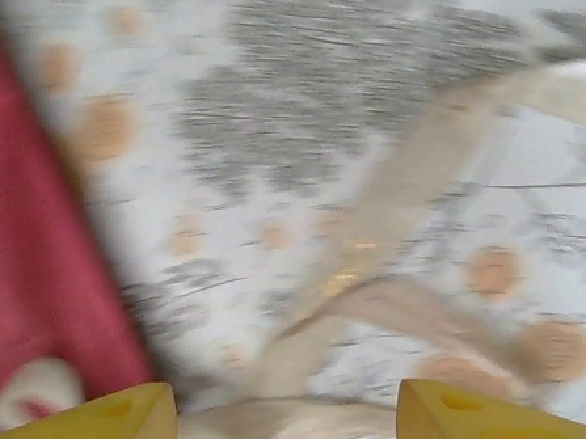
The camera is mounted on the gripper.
<question>Need the closer of point (413, 174) and point (146, 169) to the camera.</question>
<answer>point (413, 174)</answer>
<question>How far is point (146, 169) located from point (76, 359)? Give it in millimetres.</question>
<answer>107 millimeters</answer>
<question>I'd like to know the distance between point (156, 233) and point (333, 80). Give it in millimetres.</question>
<answer>115 millimeters</answer>
<question>From this vantage point, how far off is point (76, 359)? Give it in millimetres.</question>
<answer>264 millimeters</answer>
<question>Report the point-to-point distance between point (382, 105) and point (413, 174). Give it in millimetres.</question>
<answer>30 millimeters</answer>
<question>the depth at point (382, 105)? Give it in millimetres.</question>
<answer>200 millimeters</answer>
<question>Say the depth of point (333, 80). Give it in millimetres.</question>
<answer>204 millimeters</answer>
